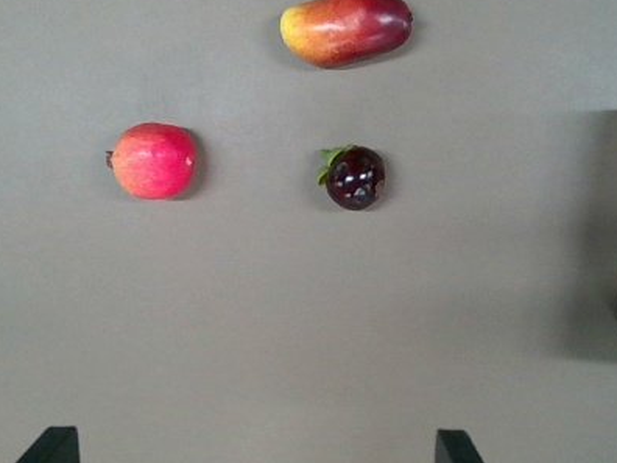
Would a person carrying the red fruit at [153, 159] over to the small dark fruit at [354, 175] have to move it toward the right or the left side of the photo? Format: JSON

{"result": "right"}

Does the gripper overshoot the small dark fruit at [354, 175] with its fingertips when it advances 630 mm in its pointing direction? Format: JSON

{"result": true}

